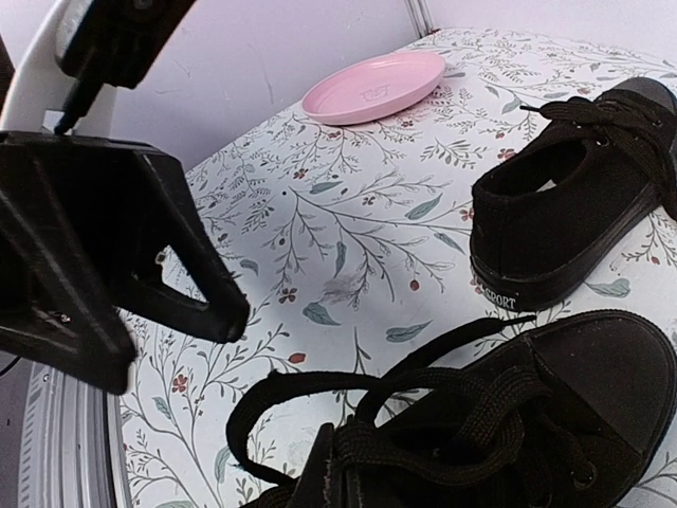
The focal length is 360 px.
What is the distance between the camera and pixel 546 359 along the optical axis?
11.7 cm

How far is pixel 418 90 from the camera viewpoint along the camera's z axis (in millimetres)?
360

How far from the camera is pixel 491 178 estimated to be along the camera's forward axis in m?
0.15

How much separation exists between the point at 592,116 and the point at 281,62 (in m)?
0.56

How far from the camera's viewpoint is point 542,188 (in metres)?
0.17

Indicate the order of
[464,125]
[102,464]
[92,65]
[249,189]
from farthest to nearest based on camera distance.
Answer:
[249,189] → [464,125] → [102,464] → [92,65]

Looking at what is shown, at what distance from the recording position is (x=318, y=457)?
0.240 ft

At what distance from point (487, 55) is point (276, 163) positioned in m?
0.34

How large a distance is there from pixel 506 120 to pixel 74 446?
49.3 centimetres

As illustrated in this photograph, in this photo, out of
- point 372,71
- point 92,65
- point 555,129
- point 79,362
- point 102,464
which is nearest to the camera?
point 79,362

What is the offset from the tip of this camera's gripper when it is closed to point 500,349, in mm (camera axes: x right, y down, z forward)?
(64, -12, 41)

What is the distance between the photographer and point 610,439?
0.08 meters

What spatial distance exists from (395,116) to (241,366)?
1.015 feet

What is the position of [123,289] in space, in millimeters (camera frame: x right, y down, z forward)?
(-91, 16, 132)

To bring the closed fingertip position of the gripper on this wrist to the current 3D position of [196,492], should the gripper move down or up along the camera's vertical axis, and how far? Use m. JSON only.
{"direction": "down", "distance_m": 0.088}

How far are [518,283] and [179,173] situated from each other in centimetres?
15.9

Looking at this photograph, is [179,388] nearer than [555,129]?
No

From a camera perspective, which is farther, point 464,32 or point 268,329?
point 464,32

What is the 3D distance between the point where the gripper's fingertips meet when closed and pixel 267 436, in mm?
110

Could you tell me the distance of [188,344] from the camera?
0.839 feet

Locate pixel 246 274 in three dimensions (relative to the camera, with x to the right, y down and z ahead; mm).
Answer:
(-76, 18, 289)

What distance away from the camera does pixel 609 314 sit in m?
0.12

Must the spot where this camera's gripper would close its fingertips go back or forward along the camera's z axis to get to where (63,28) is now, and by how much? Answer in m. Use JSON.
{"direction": "back", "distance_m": 0.021}

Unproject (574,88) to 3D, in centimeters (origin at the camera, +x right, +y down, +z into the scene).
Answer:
(25.4, -17.7, 30.5)

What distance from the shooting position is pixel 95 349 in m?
0.06

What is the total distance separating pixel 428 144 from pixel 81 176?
0.29 metres
